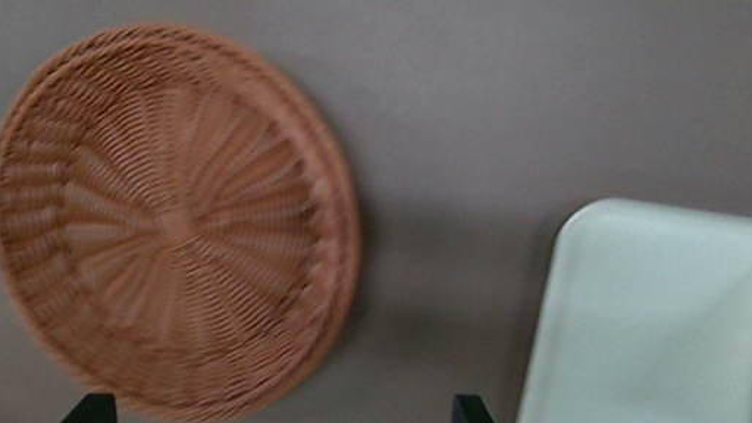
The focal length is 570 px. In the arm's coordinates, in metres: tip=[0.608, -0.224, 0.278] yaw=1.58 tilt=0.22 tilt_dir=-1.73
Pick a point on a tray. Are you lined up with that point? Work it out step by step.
Tray: at (635, 345)
Spot straight below the gripper: (390, 241)
Error right in the image ≈ 0.175 m
Error up in the image ≈ -0.072 m
Image right, in the arm's axes = (cos(yaw), sin(yaw)) = (cos(1.58), sin(1.58)) = (-0.009, 1.000)
Image up, in the arm's axes = (-sin(yaw), cos(yaw)) = (-1.000, -0.009)
Move = error right × image right + error up × image up = 0.175 × (-0.009, 1.000) + (-0.072) × (-1.000, -0.009) = (0.070, 0.176) m
Goal = tip + move = (0.608, -0.224) + (0.070, 0.176) = (0.678, -0.048) m
Length of the move = √(0.070² + 0.176²) = 0.189 m
Lined up (within 0.02 m)? 0.189 ≥ 0.02, so no
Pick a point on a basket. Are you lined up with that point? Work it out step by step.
Basket: at (174, 219)
Spot straight below the gripper: (390, 241)
Error right in the image ≈ -0.171 m
Error up in the image ≈ 0.016 m
Image right, in the arm's axes = (cos(yaw), sin(yaw)) = (cos(1.58), sin(1.58)) = (-0.009, 1.000)
Image up, in the arm's axes = (-sin(yaw), cos(yaw)) = (-1.000, -0.009)
Move = error right × image right + error up × image up = -0.171 × (-0.009, 1.000) + 0.016 × (-1.000, -0.009) = (-0.014, -0.171) m
Goal = tip + move = (0.608, -0.224) + (-0.014, -0.171) = (0.594, -0.395) m
Length of the move = √((-0.014)² + (-0.171)²) = 0.172 m
Lined up (within 0.02 m)? 0.172 ≥ 0.02, so no
